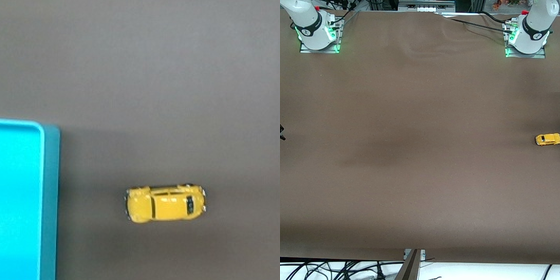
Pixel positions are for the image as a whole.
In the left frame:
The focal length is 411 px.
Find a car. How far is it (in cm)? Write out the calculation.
Location: (167, 203)
Edges: (126, 205), (205, 201)
Apparent size = sqrt((205 - 126)^2 + (205 - 201)^2) = 79 px
Physical size: about 10.6 cm
Distance from the camera = focal length * physical size / apparent size = 411 * 10.6 / 79 = 55.1 cm
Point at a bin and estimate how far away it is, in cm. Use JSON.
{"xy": [46, 238], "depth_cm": 51.7}
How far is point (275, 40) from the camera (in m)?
0.565
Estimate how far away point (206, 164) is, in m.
0.582
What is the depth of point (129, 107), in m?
0.571
